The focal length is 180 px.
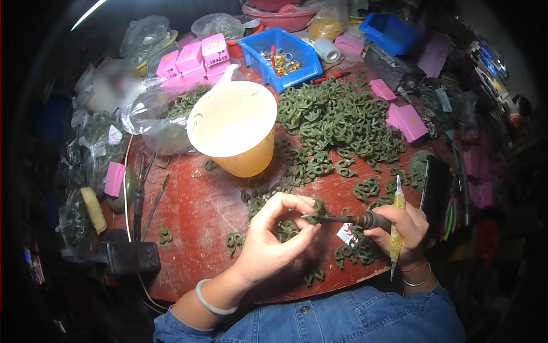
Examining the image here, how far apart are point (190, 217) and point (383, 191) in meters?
0.36

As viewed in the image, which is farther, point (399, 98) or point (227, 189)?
point (399, 98)

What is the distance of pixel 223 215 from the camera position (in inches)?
11.22

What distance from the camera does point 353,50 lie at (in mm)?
409

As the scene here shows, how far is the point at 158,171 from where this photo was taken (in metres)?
0.30

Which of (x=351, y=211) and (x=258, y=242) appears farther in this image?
(x=351, y=211)

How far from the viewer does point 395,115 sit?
1.009 feet

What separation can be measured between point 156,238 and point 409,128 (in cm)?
56.2

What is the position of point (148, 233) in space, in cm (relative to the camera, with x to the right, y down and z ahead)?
(-27.3, 11.0, 26.8)

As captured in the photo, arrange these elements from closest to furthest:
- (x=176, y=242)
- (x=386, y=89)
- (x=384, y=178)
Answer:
1. (x=176, y=242)
2. (x=384, y=178)
3. (x=386, y=89)

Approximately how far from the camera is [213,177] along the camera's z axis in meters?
0.30

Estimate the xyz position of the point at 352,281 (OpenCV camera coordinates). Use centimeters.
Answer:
(12.2, 17.7, 25.2)

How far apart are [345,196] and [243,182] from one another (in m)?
0.18

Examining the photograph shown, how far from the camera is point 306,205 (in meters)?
0.21

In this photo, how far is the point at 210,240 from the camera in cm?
27.1

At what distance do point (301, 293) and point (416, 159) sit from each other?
346mm

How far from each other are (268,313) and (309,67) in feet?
1.59

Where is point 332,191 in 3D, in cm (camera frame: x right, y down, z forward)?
(8.7, 2.1, 29.6)

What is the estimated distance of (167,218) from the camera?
281mm

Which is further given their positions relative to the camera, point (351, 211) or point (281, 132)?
point (281, 132)

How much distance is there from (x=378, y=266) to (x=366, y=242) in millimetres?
65

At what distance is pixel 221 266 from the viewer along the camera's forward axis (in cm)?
25.9

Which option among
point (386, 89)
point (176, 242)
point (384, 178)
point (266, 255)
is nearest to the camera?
point (266, 255)
